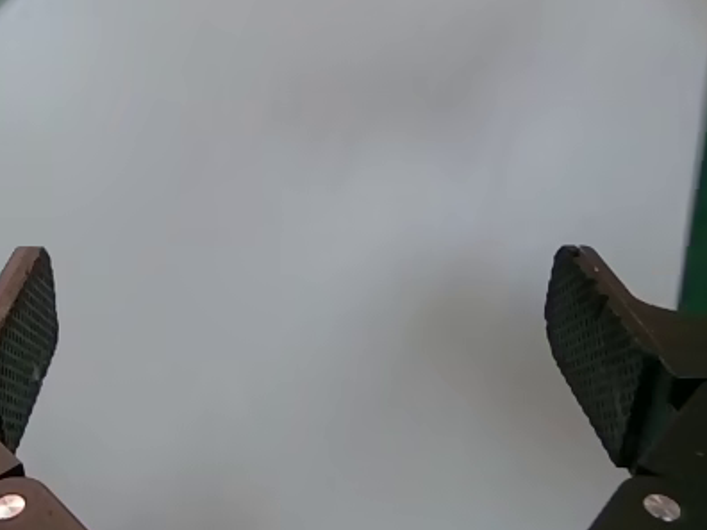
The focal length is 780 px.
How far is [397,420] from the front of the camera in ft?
1.581

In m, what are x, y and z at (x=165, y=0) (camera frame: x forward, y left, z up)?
(0.557, 0.141, 0.197)

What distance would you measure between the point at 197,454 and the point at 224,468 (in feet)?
0.056

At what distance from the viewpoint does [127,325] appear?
447 millimetres

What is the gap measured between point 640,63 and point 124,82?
1.447 ft

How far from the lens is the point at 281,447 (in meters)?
0.451

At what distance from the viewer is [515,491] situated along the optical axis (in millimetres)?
489

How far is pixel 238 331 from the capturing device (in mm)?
468

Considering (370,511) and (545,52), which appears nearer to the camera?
(370,511)

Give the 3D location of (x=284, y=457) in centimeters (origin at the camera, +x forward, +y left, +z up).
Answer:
(44.9, 4.1, -11.0)

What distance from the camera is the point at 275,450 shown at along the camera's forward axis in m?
0.449

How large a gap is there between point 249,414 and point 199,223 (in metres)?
0.126

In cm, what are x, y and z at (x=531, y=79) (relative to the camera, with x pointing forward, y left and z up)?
(64.5, -14.0, 15.0)

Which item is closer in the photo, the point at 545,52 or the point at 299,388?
the point at 299,388

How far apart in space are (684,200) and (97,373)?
0.465m

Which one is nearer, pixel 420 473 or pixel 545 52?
pixel 420 473

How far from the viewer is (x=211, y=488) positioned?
0.429m

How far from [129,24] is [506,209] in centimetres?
30.3

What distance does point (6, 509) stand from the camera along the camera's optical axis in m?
0.083

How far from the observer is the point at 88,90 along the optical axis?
0.504 metres

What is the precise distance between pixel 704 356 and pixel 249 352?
360 millimetres
